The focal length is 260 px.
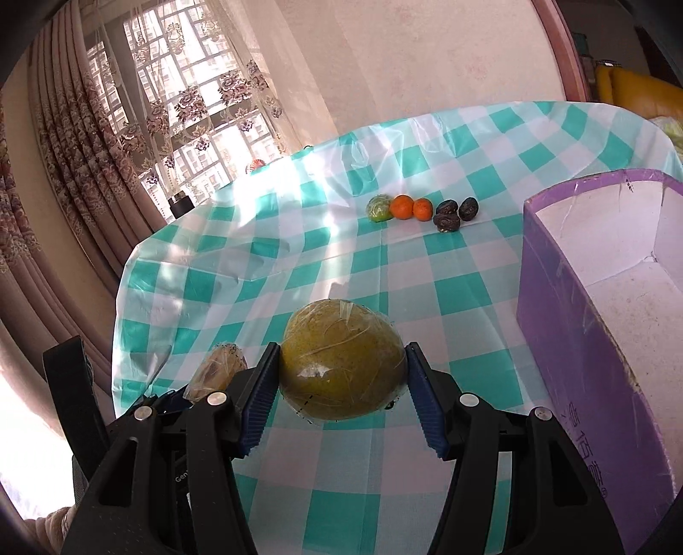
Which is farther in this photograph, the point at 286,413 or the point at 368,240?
the point at 368,240

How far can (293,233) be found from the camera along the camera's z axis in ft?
1.762

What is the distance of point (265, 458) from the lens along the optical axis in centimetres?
19.6

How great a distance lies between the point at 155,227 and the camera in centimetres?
79.5

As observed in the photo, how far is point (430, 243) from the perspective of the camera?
361mm

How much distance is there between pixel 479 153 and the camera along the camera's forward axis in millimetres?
396

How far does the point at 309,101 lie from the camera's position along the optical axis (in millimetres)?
875

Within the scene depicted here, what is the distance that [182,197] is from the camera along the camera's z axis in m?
0.580

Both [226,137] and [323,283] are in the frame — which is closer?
[323,283]

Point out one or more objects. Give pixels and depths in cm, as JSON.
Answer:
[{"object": "purple box", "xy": [555, 299], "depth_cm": 11.7}, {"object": "whole yellow-green wrapped fruit", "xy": [341, 363], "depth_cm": 9.7}]

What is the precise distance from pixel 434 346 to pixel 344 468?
5.31 inches

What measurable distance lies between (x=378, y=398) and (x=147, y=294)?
452 millimetres

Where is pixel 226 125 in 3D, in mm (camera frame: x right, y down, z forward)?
(-586, -792, 1052)

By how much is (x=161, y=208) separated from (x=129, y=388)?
0.894 m

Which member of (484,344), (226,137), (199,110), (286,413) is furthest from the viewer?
(226,137)

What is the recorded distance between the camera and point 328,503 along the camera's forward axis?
0.148 metres

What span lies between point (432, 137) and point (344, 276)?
33.0 centimetres

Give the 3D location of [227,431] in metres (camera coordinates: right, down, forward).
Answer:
(-0.034, 0.043, 0.063)
